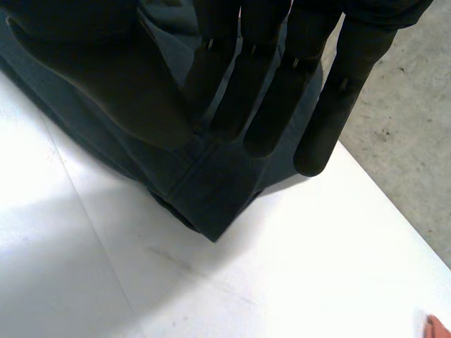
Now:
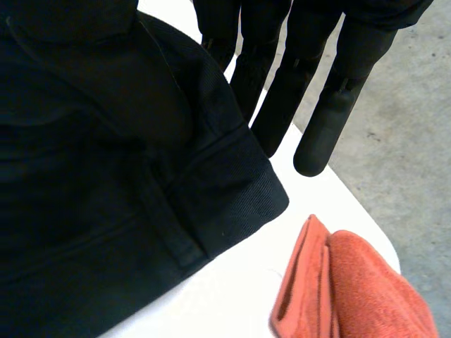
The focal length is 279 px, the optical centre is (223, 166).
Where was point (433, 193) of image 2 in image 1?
out of view
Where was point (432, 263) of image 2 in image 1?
out of view
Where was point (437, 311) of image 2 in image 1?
out of view
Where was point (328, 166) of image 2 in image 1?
[427, 245]
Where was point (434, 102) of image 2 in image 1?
out of view
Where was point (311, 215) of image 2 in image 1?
[432, 319]
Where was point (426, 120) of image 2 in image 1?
out of view
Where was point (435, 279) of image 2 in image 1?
out of view
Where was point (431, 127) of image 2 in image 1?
out of view
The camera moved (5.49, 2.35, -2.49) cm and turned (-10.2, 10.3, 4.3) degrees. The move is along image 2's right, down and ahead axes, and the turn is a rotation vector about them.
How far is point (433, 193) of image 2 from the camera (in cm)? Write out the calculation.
Same point in image 1: out of view, so can't triangulate
Estimated depth ≈ 54.2 cm
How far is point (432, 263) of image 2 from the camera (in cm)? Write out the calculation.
Same point in image 1: out of view, so can't triangulate
Estimated depth ≈ 58.7 cm
